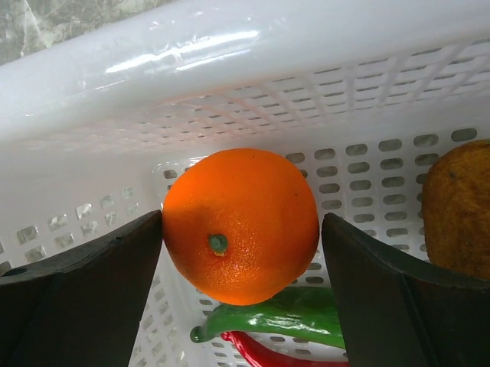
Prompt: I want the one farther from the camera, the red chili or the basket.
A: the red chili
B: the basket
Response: A

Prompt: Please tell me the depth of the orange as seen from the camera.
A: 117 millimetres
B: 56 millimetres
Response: A

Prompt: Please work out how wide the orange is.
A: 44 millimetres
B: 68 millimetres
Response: B

